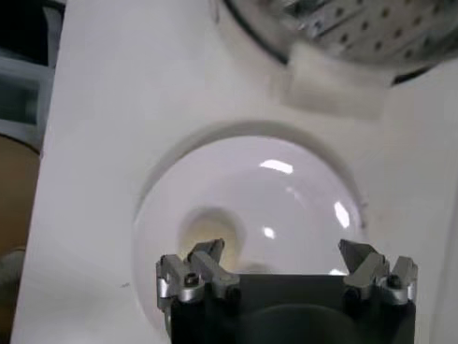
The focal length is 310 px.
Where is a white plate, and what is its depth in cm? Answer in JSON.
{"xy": [250, 192], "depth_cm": 41.3}
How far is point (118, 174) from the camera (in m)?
0.395
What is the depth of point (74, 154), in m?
0.387
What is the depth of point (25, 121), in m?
0.829
